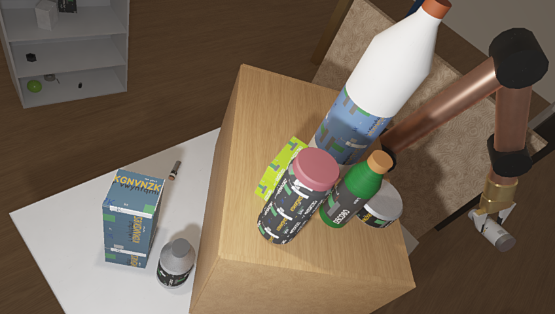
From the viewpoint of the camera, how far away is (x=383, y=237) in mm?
578

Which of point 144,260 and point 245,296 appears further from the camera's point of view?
point 144,260

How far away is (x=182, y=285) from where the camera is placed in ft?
2.247

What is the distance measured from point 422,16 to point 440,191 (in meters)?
0.707

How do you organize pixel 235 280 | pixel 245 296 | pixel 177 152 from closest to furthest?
pixel 235 280 → pixel 245 296 → pixel 177 152

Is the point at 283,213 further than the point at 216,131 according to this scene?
No

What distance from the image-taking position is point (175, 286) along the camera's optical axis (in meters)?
0.664

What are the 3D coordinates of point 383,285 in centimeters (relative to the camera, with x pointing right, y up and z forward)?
(15.9, -19.2, 53.5)

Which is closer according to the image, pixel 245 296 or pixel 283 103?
pixel 245 296

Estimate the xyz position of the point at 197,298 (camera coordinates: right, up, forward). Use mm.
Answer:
(-132, -236, 596)

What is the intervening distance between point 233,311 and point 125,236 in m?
0.228

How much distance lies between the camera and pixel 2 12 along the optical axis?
1597 mm

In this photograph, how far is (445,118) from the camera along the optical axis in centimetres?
70.3

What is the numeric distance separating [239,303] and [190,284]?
13.6 cm

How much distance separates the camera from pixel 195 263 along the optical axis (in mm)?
719

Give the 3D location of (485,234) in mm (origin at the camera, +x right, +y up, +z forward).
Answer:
(531, -198, 917)

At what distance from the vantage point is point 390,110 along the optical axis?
502 millimetres

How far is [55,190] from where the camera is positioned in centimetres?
159.9

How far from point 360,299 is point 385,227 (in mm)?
125

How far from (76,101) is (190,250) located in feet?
5.470

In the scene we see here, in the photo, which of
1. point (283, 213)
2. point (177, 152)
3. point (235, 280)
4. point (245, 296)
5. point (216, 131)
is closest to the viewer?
point (283, 213)

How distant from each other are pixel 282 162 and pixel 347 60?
662mm

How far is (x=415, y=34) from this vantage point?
1.433 feet
